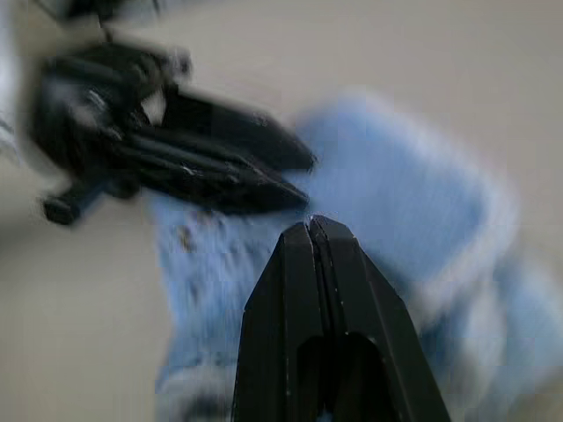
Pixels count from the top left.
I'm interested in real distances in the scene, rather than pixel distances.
straight-line distance point (284,258) to point (305,236): 11 millimetres
real distance point (251,127) to point (265,180): 38 millimetres
point (269,348) distance from lens: 58 millimetres
point (251,127) depth (from camera): 151 millimetres
more remote of point (284,258) and point (265,180): Point (265,180)
lens-to-point (295,282) distance: 66 millimetres
